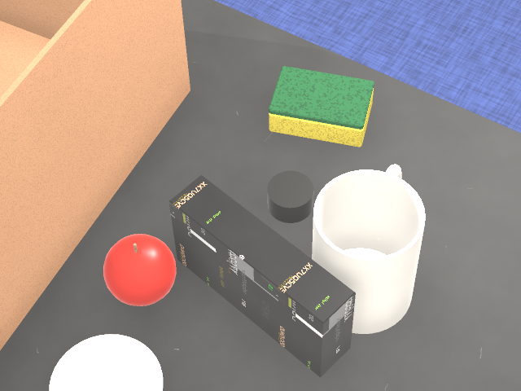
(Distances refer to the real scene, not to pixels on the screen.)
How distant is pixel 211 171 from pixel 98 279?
14.9cm

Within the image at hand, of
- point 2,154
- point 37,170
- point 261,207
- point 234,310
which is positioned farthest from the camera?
point 261,207

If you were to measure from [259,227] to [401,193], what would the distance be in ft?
0.38

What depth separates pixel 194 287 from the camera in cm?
92.4

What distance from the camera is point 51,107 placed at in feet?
2.70

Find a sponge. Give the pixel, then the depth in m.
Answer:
[321, 106], 1.000 m

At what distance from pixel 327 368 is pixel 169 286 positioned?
0.14 metres

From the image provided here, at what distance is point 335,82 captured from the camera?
1.02 m

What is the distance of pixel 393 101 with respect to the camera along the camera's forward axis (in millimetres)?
1044

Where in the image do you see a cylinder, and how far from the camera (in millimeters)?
(290, 196), 950 millimeters

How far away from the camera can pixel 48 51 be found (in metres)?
0.79

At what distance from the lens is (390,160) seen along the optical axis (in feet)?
3.29

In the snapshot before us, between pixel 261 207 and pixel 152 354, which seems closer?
pixel 152 354

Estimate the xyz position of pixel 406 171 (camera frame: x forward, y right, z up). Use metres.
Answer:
(0.993, 0.134, 0.022)

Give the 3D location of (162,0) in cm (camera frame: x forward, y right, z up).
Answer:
(92.9, -8.4, 16.7)

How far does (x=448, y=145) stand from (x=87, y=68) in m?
0.35

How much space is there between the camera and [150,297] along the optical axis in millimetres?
884

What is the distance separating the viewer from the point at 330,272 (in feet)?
2.76

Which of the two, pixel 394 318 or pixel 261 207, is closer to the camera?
pixel 394 318
